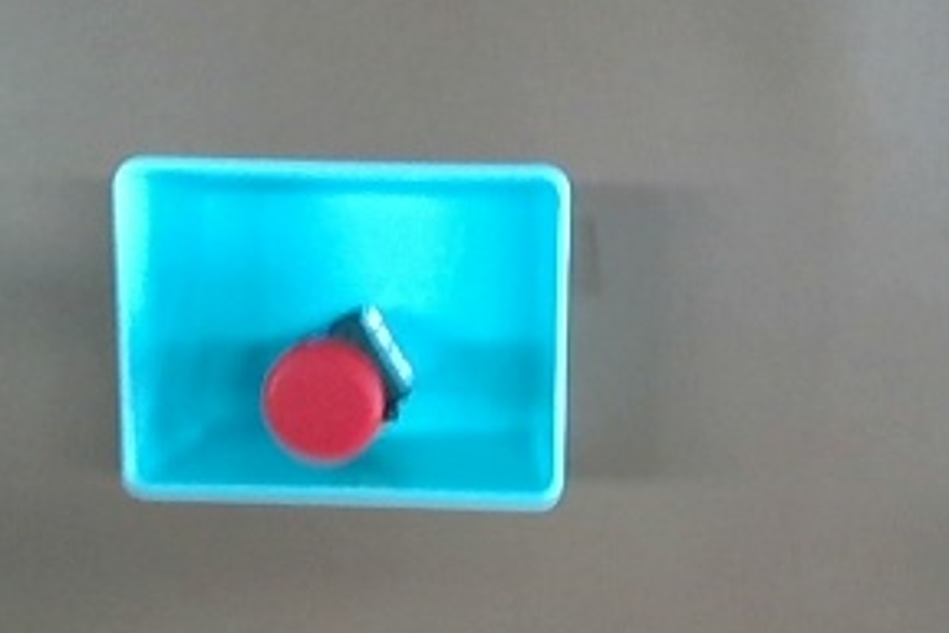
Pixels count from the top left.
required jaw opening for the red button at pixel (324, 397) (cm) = 3.8
